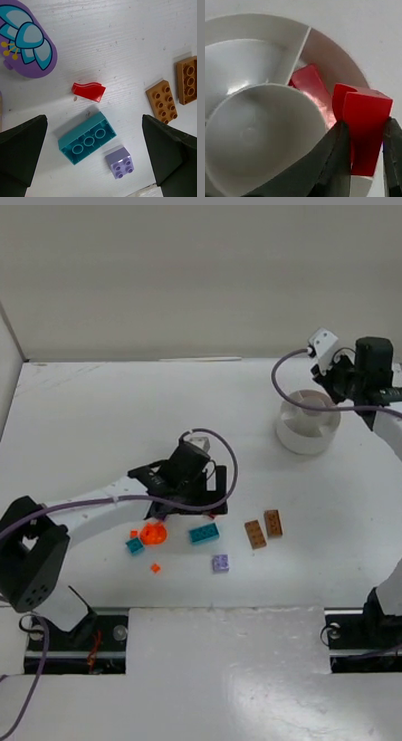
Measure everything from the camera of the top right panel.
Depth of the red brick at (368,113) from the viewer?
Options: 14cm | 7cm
14cm
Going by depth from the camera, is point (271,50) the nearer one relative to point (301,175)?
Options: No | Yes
No
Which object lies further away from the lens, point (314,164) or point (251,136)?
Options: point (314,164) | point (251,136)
point (251,136)
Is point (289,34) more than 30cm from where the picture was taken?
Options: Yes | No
No
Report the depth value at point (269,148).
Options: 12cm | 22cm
22cm
